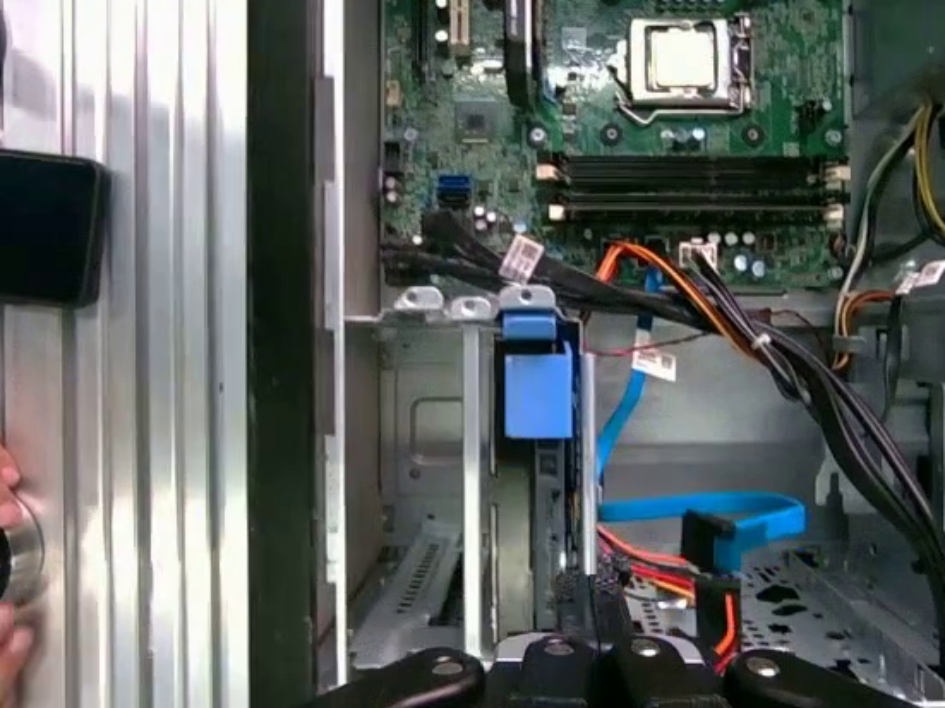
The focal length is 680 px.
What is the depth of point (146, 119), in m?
0.37
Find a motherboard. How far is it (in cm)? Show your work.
Location: (604, 79)
Opposite edges: (385, 102), (842, 102)
Apparent size = 842 - 385 = 457 px
Actual size ≈ 24.1 cm
Distance = focal length × actual size / apparent size = 680 × 24.1 / 457 = 35.9 cm
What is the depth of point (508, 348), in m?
0.22
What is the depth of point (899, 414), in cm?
36.5
